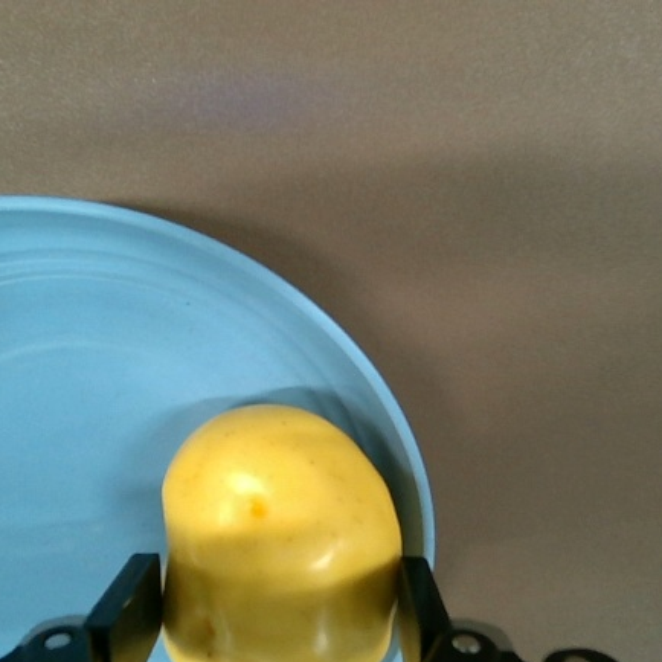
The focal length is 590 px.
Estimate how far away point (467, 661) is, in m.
0.107
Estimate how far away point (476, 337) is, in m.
0.173
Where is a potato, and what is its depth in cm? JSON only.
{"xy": [279, 586], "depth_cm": 13.6}
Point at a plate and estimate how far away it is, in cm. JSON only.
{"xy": [14, 426], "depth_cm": 17.0}
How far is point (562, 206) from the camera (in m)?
0.163
